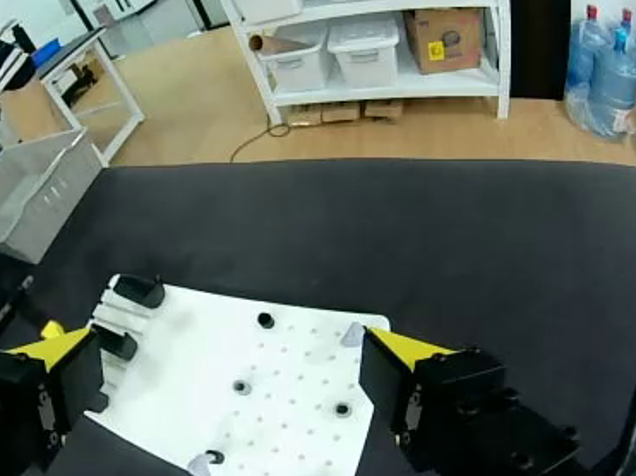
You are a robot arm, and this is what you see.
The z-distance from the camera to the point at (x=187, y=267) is 36.0 centimeters.
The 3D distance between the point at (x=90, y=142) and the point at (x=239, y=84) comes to 188.6 centimeters.
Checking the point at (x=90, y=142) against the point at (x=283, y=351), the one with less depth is the point at (x=283, y=351).
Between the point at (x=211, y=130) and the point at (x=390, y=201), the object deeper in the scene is the point at (x=211, y=130).
